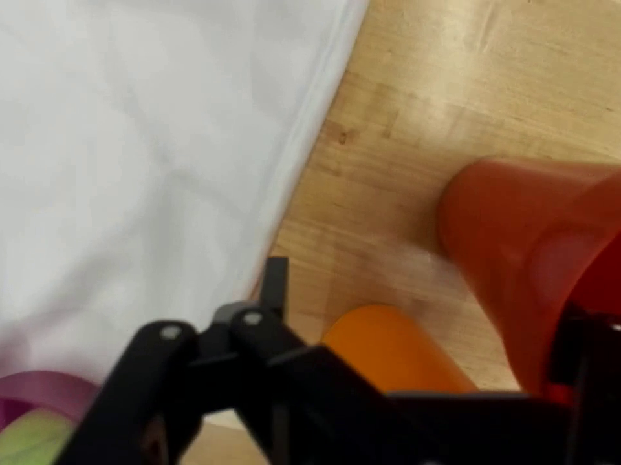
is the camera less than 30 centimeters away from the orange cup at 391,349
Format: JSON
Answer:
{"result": true}
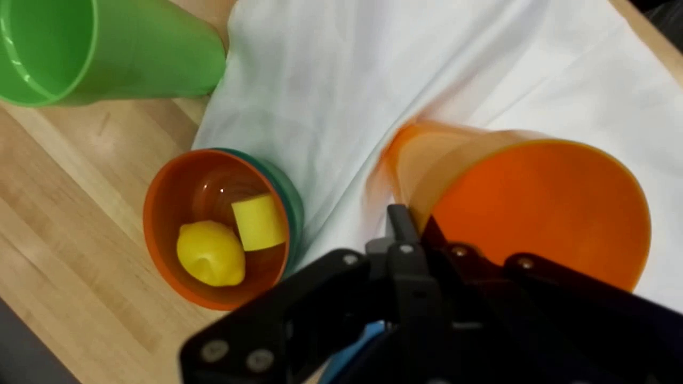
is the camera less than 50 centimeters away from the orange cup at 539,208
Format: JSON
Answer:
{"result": true}
